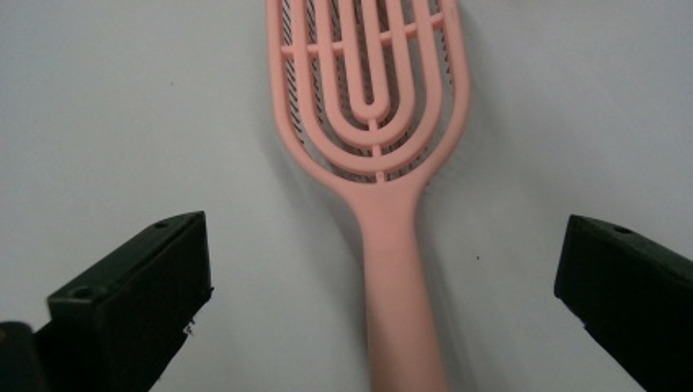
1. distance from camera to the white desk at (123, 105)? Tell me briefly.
175 millimetres, roughly.
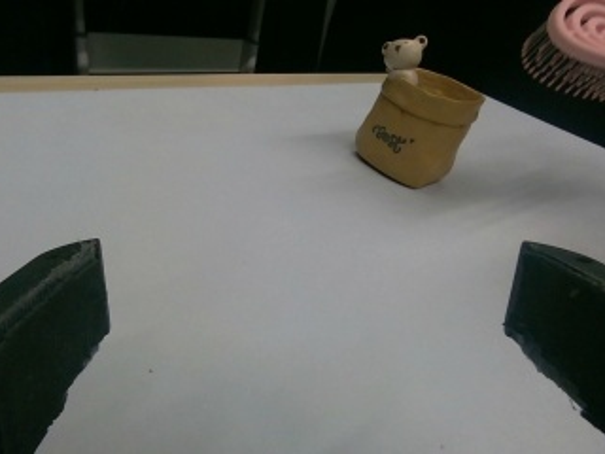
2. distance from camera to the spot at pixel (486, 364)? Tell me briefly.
209 millimetres, roughly.
